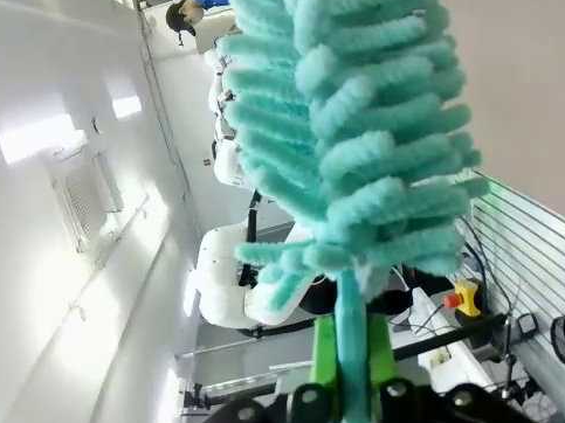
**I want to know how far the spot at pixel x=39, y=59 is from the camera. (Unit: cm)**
255 cm

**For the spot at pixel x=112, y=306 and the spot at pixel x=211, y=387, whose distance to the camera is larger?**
the spot at pixel x=211, y=387

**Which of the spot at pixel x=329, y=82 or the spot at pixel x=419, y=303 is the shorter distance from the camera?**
the spot at pixel x=329, y=82

